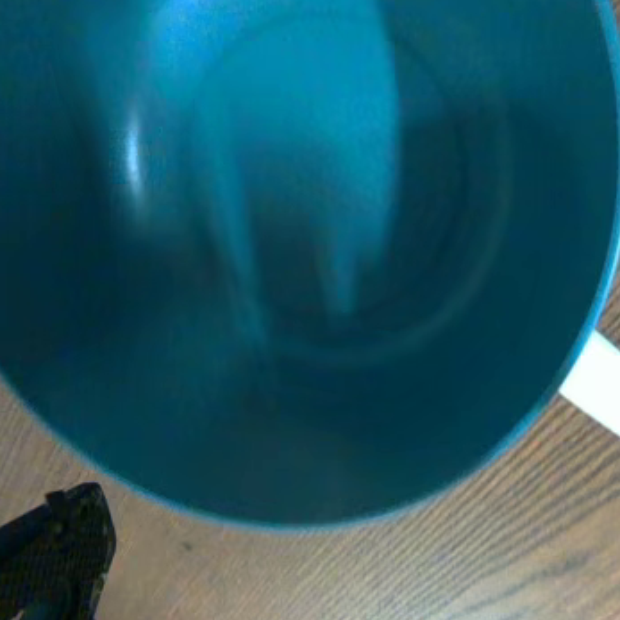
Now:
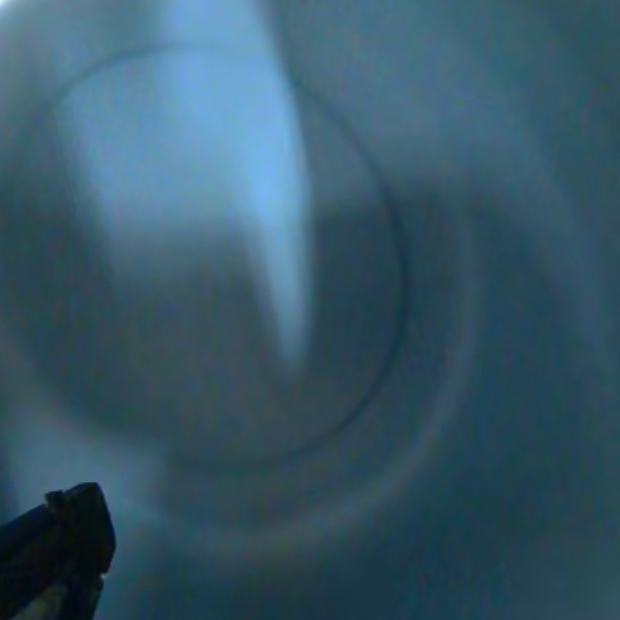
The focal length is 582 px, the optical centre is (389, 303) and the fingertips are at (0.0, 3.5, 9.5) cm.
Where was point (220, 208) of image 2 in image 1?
[336, 128]
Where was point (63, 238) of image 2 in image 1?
[225, 154]
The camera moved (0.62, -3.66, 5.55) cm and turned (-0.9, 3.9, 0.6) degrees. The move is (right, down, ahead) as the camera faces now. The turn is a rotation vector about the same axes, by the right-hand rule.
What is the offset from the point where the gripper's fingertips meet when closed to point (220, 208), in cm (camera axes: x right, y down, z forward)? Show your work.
Match in image 1: (336, 128)
Lens distortion: small
Without the rotation = (336, 128) rotated by (0.9, -3.9, -0.6) degrees = (293, 117)
Parallax in y = 117 - 208 = -91 px
Pixels from centre = 117 - 303 = -186 px
Depth = (focal length * move down - pixels from centre * move ahead) / parallax = (582 * (-3.66) - (-186) * 5.55) / (-91) = (-2130.12 - (-1032.3)) / (-91) = -1097.82 / (-91) = 12.1 cm
Right of the camera = (x - centre x) * depth / focal length = (220 - 389) * 12.1 / 582 = -3.5 cm
Down from the camera = (y - centre y) * depth / focal length = (208 - 303) * 12.1 / 582 = -2.0 cm
From the fingertips = (right, down, depth) - fingertips = (-3.5, -2.0, 12.1) - (0.0, 3.5, 9.5) = (-3.5, -5.5, 2.6) cm
Between the fingers? no
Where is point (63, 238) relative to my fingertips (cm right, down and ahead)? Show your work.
Match in image 1: (225, 154)
Lens distortion: small
Without the rotation = (225, 154) rotated by (0.9, -3.9, -0.6) degrees = (179, 143)
Parallax in x = 179 - 63 = 116 px
Pixels from centre = 179 - 389 = -210 px
Depth = (focal length * move right - pixels from centre * move ahead) / parallax = (582 * 0.62 - (-210) * 5.55) / 116 = (360.84 - (-1165.5)) / 116 = 1526.34 / 116 = 13.2 cm
Right of the camera = (x - centre x) * depth / focal length = (63 - 389) * 13.2 / 582 = -7.4 cm
Down from the camera = (y - centre y) * depth / focal length = (238 - 303) * 13.2 / 582 = -1.5 cm
From the fingertips = (right, down, depth) - fingertips = (-7.4, -1.5, 13.2) - (0.0, 3.5, 9.5) = (-7.4, -5.0, 3.7) cm
Between the fingers? no
